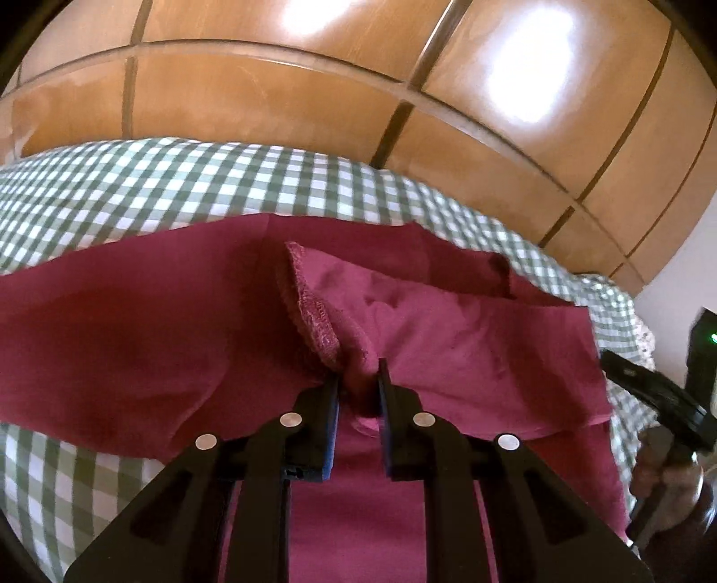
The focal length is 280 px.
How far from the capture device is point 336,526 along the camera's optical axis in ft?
0.34

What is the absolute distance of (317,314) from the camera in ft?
0.45

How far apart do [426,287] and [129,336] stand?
8.00 inches

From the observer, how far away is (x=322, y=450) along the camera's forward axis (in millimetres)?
70

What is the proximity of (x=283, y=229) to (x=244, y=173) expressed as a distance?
11.0 cm

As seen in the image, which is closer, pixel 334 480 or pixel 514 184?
pixel 334 480

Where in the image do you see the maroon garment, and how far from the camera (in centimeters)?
[448,340], 19.4 centimeters

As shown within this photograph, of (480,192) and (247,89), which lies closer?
(247,89)

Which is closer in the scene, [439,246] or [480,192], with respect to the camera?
[439,246]

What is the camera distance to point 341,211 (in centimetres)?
26.0

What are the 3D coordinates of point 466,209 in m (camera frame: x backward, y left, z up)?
(-0.388, -0.166, 0.140)

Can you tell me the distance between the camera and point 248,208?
221 mm

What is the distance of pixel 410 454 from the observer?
2.75 inches

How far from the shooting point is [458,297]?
21.6cm

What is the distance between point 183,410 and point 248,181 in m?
0.21

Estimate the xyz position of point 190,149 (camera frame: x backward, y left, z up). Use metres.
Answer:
(-0.237, 0.192, 0.172)

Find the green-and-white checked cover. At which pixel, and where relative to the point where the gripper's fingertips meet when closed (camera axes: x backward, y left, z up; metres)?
(179,189), offset (-0.074, 0.169, 0.140)

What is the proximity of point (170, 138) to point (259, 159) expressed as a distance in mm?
134

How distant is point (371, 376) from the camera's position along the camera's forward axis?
0.378 ft
